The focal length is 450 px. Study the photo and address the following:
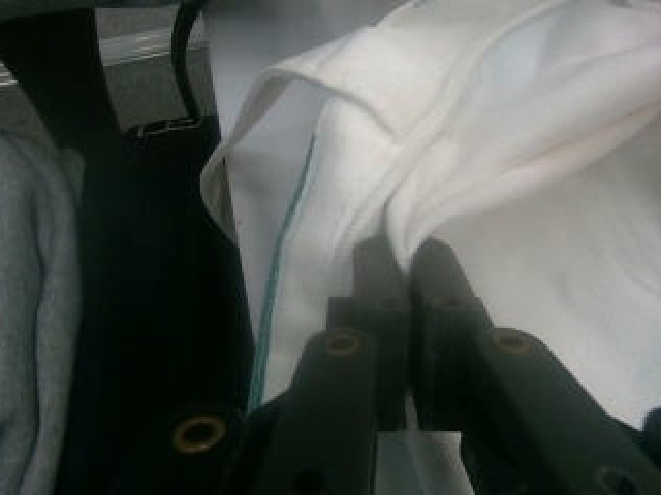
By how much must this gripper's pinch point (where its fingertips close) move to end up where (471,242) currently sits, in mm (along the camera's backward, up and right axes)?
(-61, 8, 40)

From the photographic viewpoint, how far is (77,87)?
402mm

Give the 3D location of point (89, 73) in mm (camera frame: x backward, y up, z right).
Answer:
(-400, 151, -207)

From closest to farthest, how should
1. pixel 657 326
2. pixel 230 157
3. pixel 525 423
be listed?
1. pixel 525 423
2. pixel 657 326
3. pixel 230 157

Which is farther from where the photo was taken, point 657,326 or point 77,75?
point 77,75

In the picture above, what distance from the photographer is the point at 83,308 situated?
0.889 ft

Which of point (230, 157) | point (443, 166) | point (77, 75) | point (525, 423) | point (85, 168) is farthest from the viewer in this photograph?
point (77, 75)

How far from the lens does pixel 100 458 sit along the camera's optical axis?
24.2 cm

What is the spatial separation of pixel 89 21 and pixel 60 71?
0.161 feet

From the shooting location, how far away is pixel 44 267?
0.855ft

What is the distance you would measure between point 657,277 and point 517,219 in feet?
0.20

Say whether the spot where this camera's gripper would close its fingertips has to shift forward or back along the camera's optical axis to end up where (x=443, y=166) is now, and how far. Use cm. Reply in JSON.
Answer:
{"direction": "forward", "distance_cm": 2.2}

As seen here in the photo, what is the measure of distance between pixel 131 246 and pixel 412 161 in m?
0.23

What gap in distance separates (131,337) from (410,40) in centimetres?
22.6

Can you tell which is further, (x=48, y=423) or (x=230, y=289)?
(x=230, y=289)

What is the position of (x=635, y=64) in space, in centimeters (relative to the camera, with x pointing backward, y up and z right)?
(-13.4, 5.7, 9.6)

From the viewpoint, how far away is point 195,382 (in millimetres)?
261

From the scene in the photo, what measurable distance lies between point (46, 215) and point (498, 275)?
0.26 metres

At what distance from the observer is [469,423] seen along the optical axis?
7.2 cm

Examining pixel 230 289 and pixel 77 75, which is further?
pixel 77 75

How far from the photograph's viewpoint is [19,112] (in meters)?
1.18

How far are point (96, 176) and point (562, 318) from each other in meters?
0.31

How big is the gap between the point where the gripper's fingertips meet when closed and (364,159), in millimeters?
33

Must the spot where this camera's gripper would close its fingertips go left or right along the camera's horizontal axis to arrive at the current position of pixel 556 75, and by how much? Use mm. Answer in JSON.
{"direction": "right", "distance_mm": 58}

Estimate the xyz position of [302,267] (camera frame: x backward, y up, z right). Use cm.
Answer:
(-11.3, -0.5, -0.7)

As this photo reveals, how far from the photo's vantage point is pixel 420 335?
8.0 cm

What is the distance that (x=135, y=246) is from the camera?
300mm
